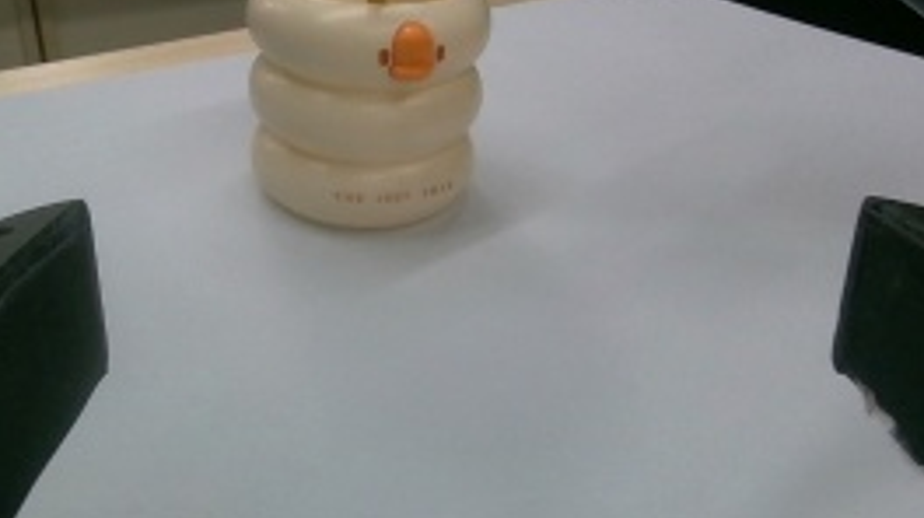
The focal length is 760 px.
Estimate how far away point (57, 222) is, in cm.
8.0
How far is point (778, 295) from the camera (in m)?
0.306
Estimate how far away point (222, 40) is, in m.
0.588
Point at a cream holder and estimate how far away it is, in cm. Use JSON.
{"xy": [362, 82], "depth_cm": 29.0}
